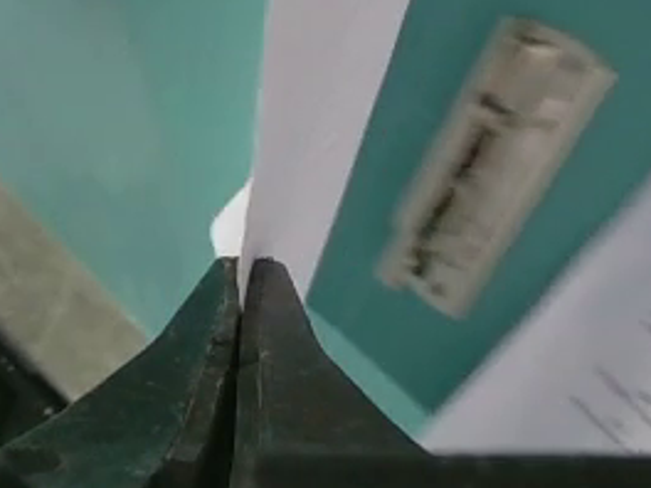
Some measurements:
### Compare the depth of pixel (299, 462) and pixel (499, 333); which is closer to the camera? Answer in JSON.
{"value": "pixel (299, 462)"}

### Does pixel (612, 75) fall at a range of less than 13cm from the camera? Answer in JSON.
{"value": false}

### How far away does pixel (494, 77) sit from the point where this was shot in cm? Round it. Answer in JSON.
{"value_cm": 30}

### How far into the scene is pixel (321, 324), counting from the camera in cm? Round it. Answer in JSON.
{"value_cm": 36}

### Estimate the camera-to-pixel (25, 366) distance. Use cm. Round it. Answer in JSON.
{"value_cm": 48}

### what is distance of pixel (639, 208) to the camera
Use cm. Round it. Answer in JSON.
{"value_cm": 28}

